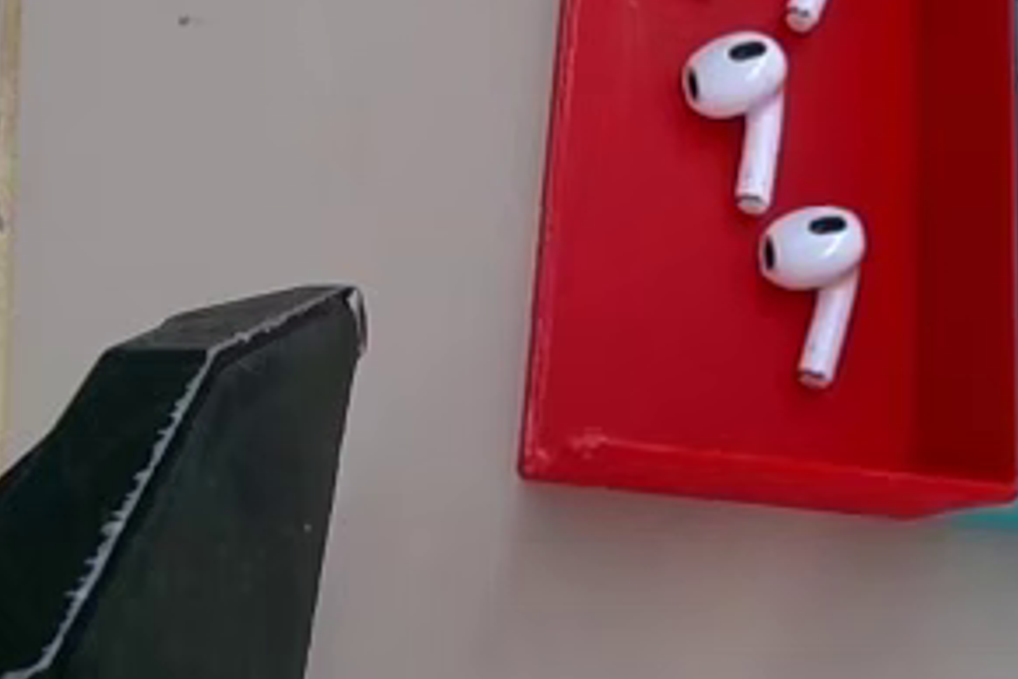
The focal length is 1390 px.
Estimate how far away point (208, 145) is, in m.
0.216
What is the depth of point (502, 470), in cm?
22.0
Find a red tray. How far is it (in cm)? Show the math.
Position in the image: (662, 358)
Endpoints: (561, 41), (1017, 83)
Apparent span = √((1017 - 561)² + (83 - 41)²) = 458 px
Physical span ≈ 8.1 cm
Depth = focal length × physical span / apparent span = 1390 × 8.1 / 458 = 24.6 cm
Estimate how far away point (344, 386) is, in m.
0.103
